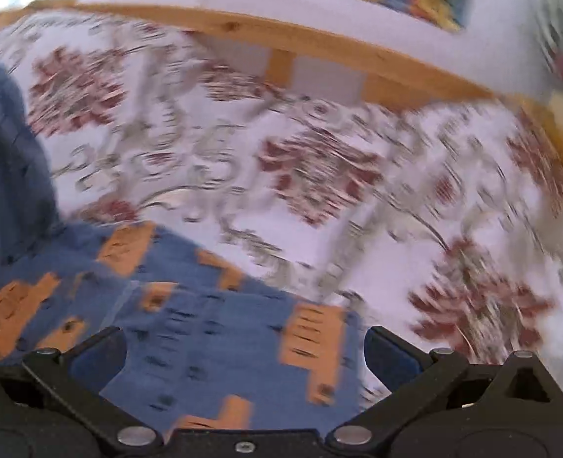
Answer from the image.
Let me know the depth of pixel (303, 303). Round it.
=> ~27 centimetres.
Let me know the depth of pixel (374, 143). Round it.
=> ~52 centimetres.
Let me know the depth of pixel (448, 166). Round it.
=> ~45 centimetres.
Let me know the depth of pixel (168, 401). Round it.
=> ~19 centimetres.
Let me know the depth of pixel (511, 15). Round it.
=> ~56 centimetres.
Let me know the depth of pixel (285, 268). Round it.
=> ~33 centimetres.
Estimate the camera's range to pixel (266, 347). Round it.
=> ~24 centimetres.
Estimate the true distance between pixel (168, 401) and pixel (266, 347). Round it.
=> ~7 centimetres.
